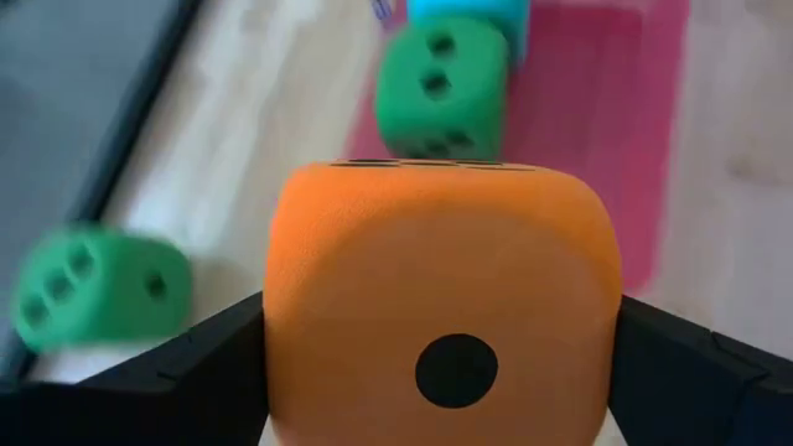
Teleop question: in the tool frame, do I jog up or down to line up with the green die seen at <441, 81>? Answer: Up.
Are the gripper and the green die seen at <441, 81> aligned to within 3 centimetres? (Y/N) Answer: N.
